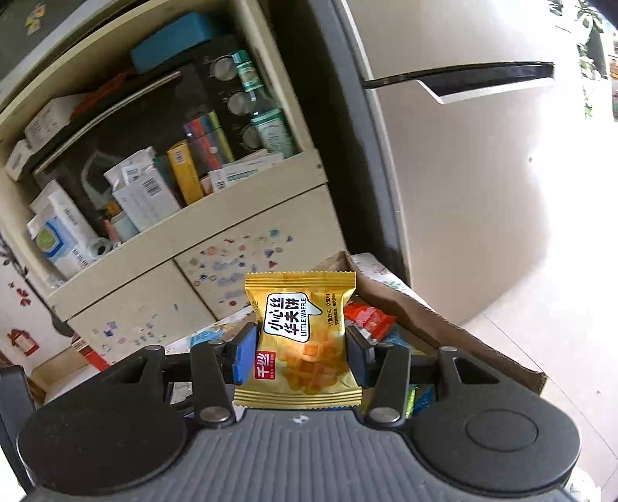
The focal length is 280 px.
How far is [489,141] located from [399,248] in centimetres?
24.8

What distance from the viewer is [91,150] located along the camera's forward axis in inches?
15.06

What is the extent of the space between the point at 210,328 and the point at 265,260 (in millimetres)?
157

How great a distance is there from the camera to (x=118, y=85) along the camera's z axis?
34.3 cm

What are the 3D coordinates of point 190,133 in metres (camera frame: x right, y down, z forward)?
(-0.180, -0.212, 0.410)

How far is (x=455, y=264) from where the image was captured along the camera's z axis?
0.479 meters

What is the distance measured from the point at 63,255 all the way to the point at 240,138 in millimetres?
377

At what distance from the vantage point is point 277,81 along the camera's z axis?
35.6cm

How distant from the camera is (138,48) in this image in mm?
321

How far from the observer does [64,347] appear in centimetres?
93.1

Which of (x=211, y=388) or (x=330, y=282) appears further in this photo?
(x=330, y=282)

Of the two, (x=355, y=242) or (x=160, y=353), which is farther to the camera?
(x=355, y=242)

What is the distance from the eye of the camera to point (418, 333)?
29.9 centimetres

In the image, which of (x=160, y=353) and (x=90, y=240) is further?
(x=90, y=240)

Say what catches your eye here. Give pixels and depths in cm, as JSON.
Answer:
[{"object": "yellow Little Waffle packet", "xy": [303, 340], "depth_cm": 12.4}, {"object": "fridge", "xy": [464, 174], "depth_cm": 38.4}]

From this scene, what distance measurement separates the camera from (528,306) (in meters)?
0.566

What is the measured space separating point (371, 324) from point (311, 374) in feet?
0.677

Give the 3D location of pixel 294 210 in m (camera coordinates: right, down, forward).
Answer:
(-0.009, -0.084, 0.449)
